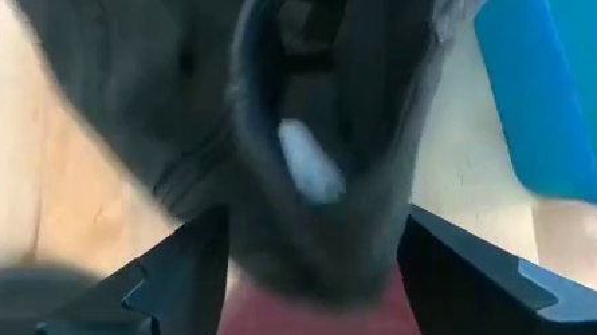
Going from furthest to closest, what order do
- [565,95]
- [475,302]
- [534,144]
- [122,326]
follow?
[534,144] > [565,95] > [475,302] > [122,326]

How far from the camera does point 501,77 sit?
0.786 feet

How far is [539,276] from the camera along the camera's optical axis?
0.072 m

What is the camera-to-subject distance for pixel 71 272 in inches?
8.66

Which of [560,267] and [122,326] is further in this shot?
[560,267]

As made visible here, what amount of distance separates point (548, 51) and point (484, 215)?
0.290 ft

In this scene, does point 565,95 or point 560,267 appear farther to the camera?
point 560,267

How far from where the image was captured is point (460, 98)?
9.79 inches

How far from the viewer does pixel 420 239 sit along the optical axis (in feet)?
0.304

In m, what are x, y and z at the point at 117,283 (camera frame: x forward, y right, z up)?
(0.066, -0.028, -0.018)

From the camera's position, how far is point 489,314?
0.232 ft

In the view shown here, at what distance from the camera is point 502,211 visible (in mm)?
239

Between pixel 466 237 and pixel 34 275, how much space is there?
214 mm

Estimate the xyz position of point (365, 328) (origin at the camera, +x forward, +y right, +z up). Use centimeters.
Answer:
(21.3, 3.2, -7.7)

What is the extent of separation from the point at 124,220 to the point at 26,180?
0.058m

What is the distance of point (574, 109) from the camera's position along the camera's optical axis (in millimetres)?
184

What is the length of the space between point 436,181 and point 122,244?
6.67 inches

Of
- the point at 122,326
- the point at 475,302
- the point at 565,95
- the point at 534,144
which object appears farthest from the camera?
the point at 534,144

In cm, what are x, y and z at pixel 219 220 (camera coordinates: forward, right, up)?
(9.4, -1.7, -1.1)

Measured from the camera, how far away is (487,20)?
241 mm

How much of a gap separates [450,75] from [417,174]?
0.061 meters

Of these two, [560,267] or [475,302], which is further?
[560,267]

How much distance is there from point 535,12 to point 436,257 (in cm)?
16.3
